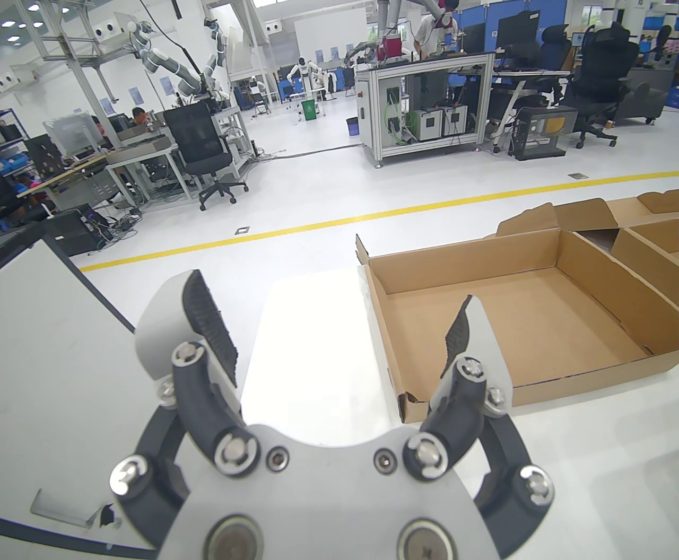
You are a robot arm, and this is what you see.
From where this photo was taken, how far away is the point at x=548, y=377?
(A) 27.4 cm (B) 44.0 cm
(A)
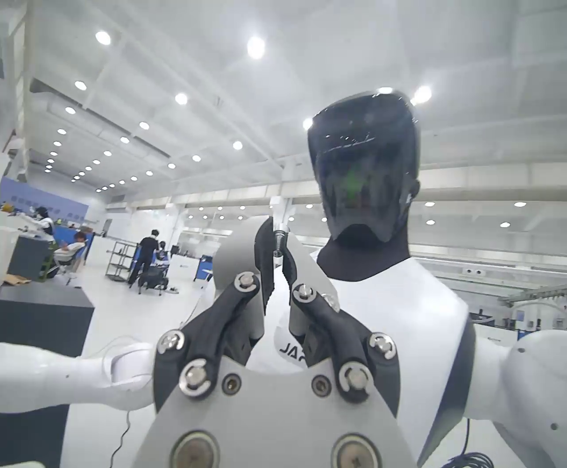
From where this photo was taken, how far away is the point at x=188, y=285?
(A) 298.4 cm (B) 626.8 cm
(B)
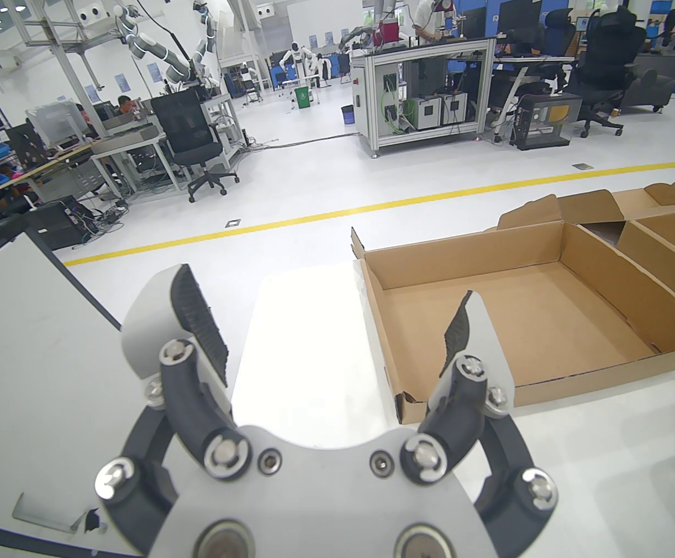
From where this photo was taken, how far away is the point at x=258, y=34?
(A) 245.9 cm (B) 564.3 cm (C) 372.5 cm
(B)
